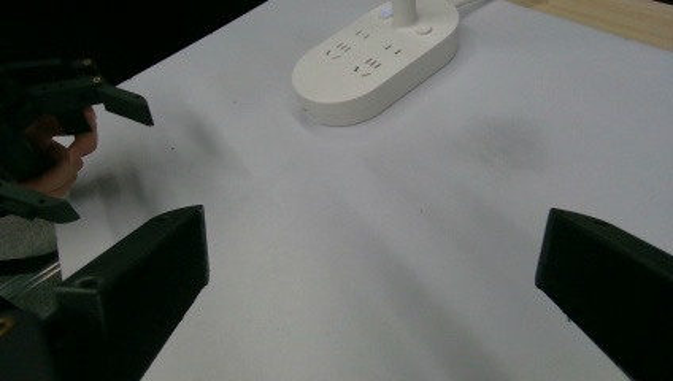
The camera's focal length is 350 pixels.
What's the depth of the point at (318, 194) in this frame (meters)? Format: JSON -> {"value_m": 0.279}
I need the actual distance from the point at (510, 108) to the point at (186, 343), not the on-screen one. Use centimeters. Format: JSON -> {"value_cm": 30.1}
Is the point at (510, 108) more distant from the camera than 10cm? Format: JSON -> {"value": true}
